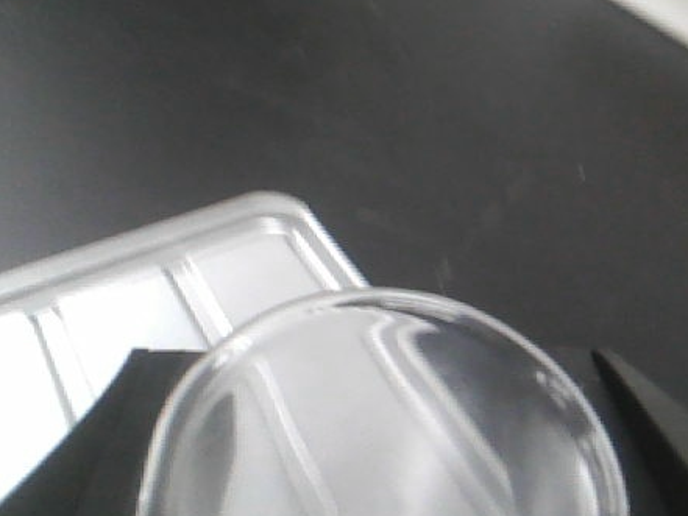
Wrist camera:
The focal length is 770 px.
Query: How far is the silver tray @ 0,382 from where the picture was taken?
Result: 25.1 cm.
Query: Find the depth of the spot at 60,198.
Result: 31.2 cm.
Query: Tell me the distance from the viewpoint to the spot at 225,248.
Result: 29.6 cm.
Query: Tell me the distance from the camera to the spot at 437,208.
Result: 32.7 cm.
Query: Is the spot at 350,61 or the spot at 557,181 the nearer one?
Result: The spot at 557,181.
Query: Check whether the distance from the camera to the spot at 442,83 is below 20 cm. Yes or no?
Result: No.
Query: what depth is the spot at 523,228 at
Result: 32.1 cm.
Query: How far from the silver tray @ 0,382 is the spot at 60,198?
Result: 8.8 cm.
